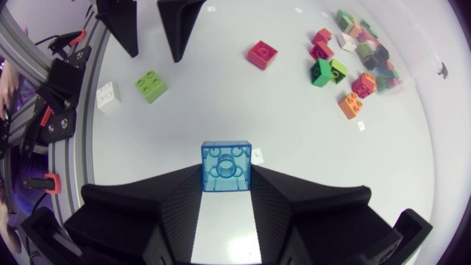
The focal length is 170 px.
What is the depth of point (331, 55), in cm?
21.7
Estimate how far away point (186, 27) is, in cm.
14.0
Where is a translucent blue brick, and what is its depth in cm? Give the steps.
Pixel: (224, 154)
Edge pixels: (226, 141), (227, 191)
Apparent span = sqrt((227 - 226)**2 + (191 - 141)**2) = 50 px
Actual span ~ 3.1 cm
Distance from the camera = focal length * actual span / apparent span = 170 * 3.1 / 50 = 10.5 cm
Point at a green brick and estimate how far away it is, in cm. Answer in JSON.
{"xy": [151, 87], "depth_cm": 19.3}
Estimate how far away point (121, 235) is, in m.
0.03
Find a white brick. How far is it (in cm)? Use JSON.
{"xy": [107, 93], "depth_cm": 18.7}
